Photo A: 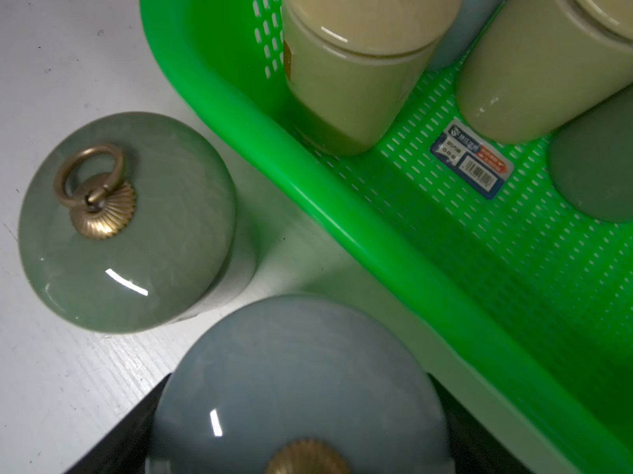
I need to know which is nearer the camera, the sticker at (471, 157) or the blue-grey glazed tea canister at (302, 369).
The blue-grey glazed tea canister

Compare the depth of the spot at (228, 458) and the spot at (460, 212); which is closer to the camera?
The spot at (228, 458)

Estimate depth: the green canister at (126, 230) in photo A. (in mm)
85 mm

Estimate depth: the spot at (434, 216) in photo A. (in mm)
194 mm

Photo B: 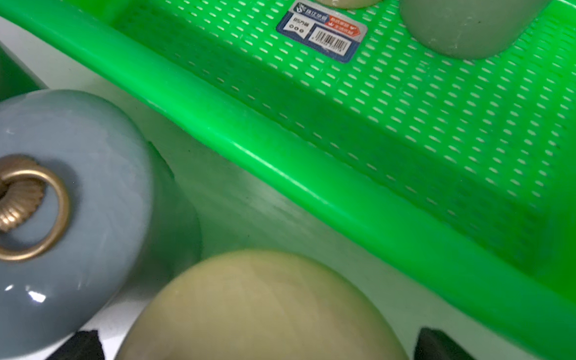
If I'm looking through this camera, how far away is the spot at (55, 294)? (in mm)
83 mm

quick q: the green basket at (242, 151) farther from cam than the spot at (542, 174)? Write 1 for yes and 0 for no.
0

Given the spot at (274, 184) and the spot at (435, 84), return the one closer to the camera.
The spot at (274, 184)

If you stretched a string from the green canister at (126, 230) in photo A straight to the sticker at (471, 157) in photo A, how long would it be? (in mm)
218 mm

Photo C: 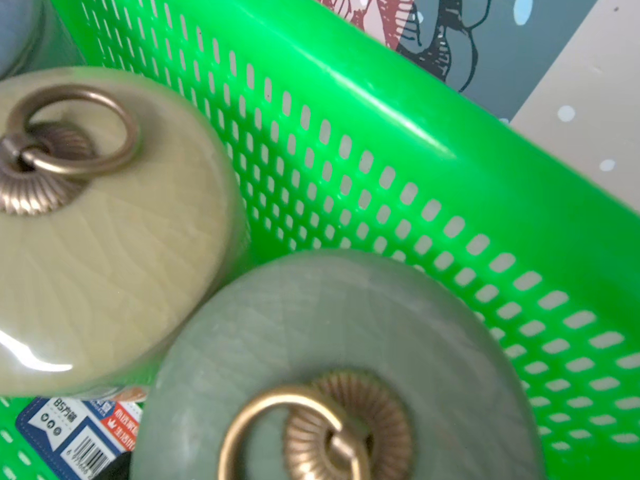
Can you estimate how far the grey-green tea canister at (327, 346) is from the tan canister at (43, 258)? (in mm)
59 mm

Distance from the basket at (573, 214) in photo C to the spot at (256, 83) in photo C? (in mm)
92 mm

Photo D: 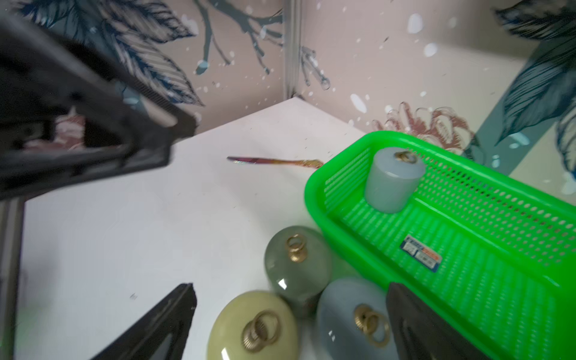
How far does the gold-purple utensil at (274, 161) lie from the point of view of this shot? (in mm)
478 mm

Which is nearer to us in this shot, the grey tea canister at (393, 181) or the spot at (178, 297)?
The spot at (178, 297)

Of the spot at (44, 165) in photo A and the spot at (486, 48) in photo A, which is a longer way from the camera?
The spot at (486, 48) in photo A

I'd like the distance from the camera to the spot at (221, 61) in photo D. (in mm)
565 mm

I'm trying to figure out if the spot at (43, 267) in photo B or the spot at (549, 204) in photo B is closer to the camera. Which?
The spot at (43, 267) in photo B

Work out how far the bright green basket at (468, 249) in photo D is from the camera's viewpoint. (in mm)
328 mm

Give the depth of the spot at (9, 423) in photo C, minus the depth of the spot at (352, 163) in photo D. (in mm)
-218 mm

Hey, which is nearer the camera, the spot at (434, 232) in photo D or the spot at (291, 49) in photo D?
The spot at (434, 232) in photo D

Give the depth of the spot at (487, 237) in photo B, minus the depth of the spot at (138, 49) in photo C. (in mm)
44 mm

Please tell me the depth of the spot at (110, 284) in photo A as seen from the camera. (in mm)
83 mm

